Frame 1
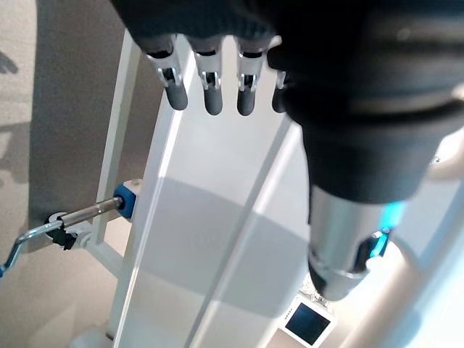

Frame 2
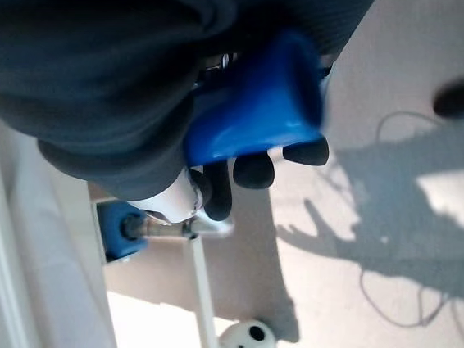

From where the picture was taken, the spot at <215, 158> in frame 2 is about 10.4 centimetres away.
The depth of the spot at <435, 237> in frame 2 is 50.2 centimetres.
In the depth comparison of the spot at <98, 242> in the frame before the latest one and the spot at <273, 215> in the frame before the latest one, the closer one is the spot at <273, 215> in the frame before the latest one.
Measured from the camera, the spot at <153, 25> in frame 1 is 7.8 centimetres away.
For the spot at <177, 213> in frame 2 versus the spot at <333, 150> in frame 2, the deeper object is the spot at <333, 150> in frame 2.
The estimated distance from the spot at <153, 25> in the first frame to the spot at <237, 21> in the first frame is 3.1 centimetres.
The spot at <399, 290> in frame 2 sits 54.0 centimetres from the camera.
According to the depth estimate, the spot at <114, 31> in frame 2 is 4.8 centimetres from the camera.
